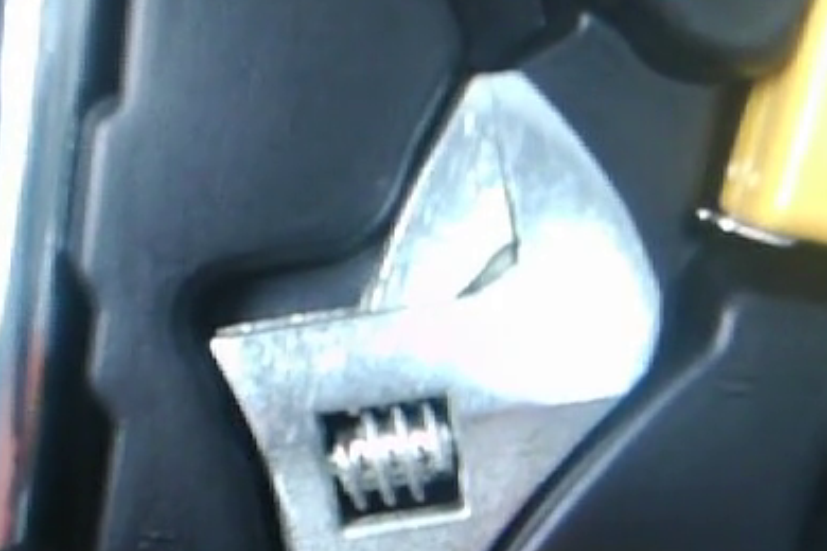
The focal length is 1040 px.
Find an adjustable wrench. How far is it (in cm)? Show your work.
Pixel: (456, 405)
Edge pixels: (281, 512), (611, 185)
Apparent size = √((611 - 281)² + (512 - 185)²) = 465 px
True size ≈ 4.6 cm
Distance from the camera = focal length × true size / apparent size = 1040 × 4.6 / 465 = 10.3 cm
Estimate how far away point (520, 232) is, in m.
0.101
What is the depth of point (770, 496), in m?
0.109
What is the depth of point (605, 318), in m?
0.103
